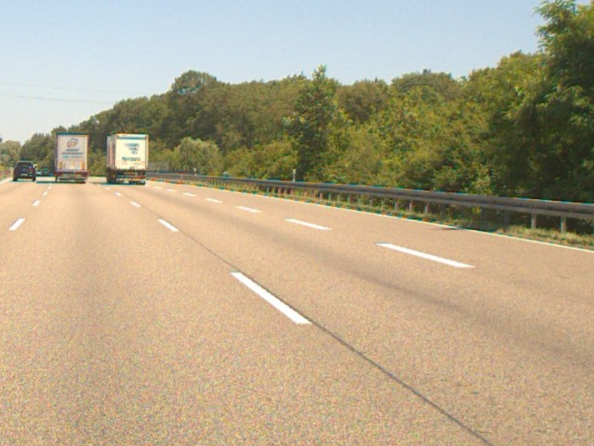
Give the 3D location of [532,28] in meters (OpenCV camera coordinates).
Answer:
(5.72, -4.54, 33.72)

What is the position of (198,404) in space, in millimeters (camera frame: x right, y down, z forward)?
(-627, 1101, 8615)

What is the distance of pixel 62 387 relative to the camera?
29.9ft

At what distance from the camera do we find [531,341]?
12.2 meters

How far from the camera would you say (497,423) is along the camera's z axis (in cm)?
823

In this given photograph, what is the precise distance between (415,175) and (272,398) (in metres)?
39.7

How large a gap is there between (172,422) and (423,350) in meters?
3.80

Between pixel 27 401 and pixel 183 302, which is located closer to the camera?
pixel 27 401

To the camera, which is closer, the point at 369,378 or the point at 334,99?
the point at 369,378

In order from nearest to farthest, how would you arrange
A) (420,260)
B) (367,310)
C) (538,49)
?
(367,310)
(420,260)
(538,49)

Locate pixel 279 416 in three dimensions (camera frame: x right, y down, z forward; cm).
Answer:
(-11, 112, 833)

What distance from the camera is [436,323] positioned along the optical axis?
1338 cm

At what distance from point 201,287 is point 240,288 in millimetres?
478

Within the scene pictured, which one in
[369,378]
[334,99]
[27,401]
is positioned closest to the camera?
[27,401]

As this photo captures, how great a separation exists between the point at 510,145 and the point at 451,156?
7414 mm

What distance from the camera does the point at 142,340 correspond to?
1157cm

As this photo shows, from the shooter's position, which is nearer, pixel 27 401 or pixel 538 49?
pixel 27 401

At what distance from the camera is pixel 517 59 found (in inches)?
1576

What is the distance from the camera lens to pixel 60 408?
27.1 feet

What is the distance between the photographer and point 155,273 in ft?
60.4

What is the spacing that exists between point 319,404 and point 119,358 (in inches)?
93.3

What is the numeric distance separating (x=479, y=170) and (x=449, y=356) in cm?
3519

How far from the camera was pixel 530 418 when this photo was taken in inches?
331
